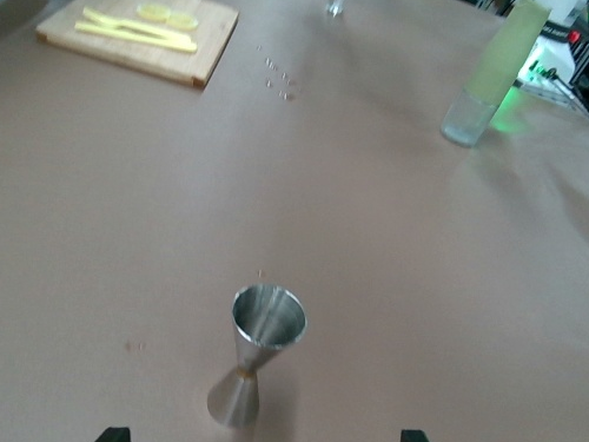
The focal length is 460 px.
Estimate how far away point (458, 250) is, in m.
0.588
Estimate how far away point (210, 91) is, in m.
0.682
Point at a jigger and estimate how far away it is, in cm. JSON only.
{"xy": [270, 320], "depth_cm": 30.0}
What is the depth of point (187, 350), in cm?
37.9
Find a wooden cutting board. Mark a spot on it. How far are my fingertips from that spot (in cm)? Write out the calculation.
Where the fingertips would meet: pixel (267, 438), depth ≈ 16.4 cm
Wooden cutting board: pixel (58, 31), depth ≈ 64.4 cm
Ahead = object depth - fingertip depth = 64.4 - 16.4 = 48.0 cm
Right of the fingertips ≈ -32.9 cm
Down from the fingertips ≈ -39.6 cm
Distance = √(ahead² + right² + down²) = √(48.0² + (-32.9)² + (-39.6)²) = 70.4 cm
